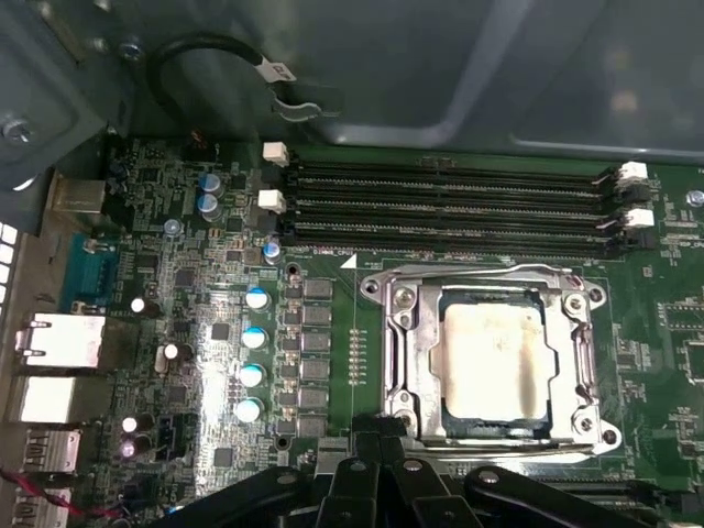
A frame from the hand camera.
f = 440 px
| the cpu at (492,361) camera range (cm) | 17 |
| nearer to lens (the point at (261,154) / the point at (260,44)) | point at (260,44) |
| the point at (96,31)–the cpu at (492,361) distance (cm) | 17 |
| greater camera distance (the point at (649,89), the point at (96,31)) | point at (649,89) |
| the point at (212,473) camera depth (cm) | 16 |
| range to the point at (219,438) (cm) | 16 |
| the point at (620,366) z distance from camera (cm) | 18 |
